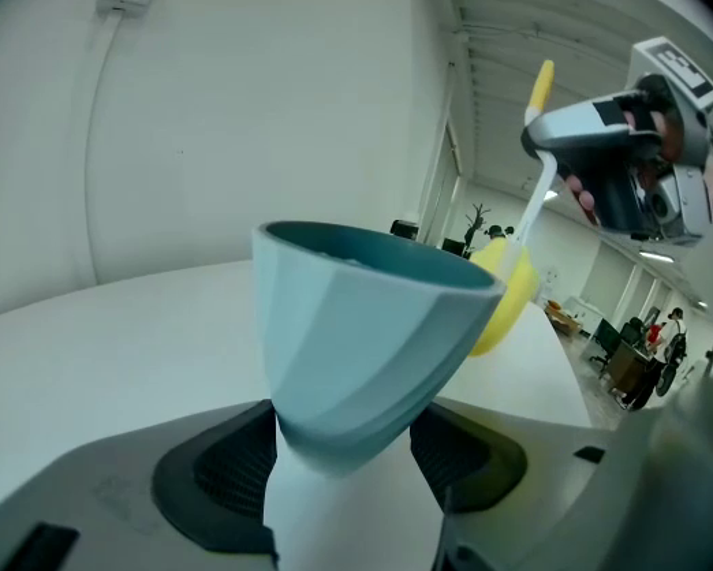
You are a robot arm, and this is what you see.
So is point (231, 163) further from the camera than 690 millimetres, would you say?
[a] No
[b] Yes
a
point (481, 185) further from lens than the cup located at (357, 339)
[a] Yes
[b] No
a
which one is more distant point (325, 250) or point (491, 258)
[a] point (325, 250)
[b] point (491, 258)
b
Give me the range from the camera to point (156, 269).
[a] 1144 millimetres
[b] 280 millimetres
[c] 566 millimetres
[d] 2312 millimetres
b
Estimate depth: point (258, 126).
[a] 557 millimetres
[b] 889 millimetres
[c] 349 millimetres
c
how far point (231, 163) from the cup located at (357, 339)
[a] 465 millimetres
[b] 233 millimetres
a
